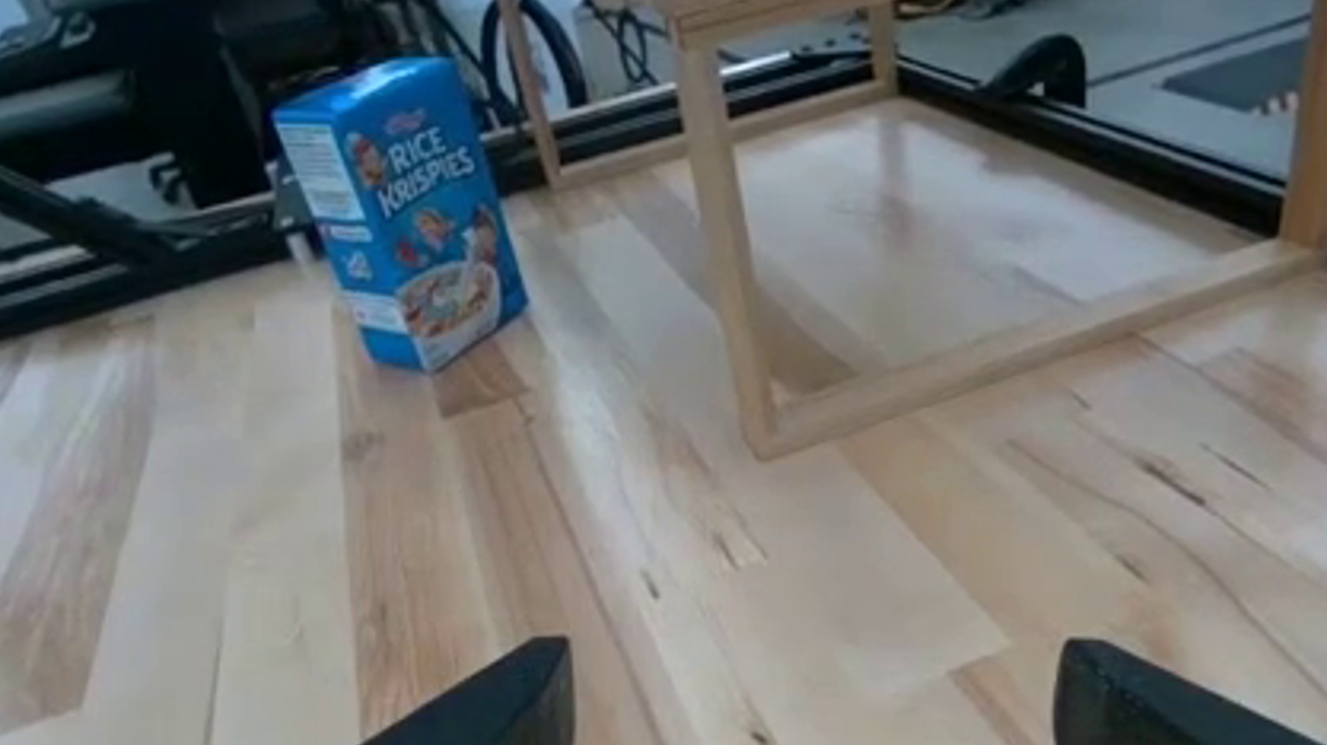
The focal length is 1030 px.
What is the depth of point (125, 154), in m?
1.024
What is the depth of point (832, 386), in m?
0.396
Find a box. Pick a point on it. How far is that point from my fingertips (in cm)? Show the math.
Where the fingertips would meet: pixel (820, 689), depth ≈ 10.9 cm
Box: pixel (383, 151), depth ≈ 43.9 cm
Ahead = object depth - fingertip depth = 43.9 - 10.9 = 33.0 cm
Right of the fingertips ≈ -15.5 cm
Down from the fingertips ≈ -17.4 cm
Distance = sqrt(ahead^2 + right^2 + down^2) = sqrt(33.0^2 + (-15.5)^2 + (-17.4)^2) = 40.4 cm
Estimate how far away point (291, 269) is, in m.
0.654
